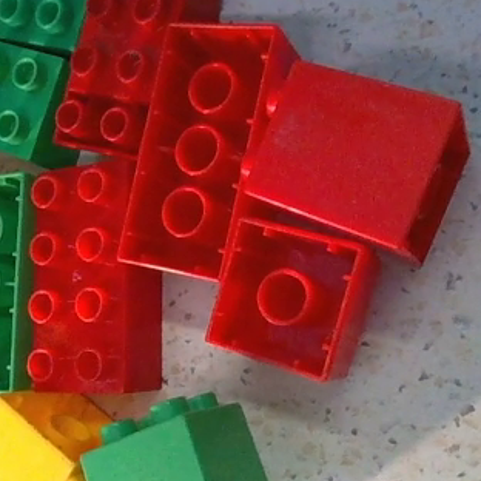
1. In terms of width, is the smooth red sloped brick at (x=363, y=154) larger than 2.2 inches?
No
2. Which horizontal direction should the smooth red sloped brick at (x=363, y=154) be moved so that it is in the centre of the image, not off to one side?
Left
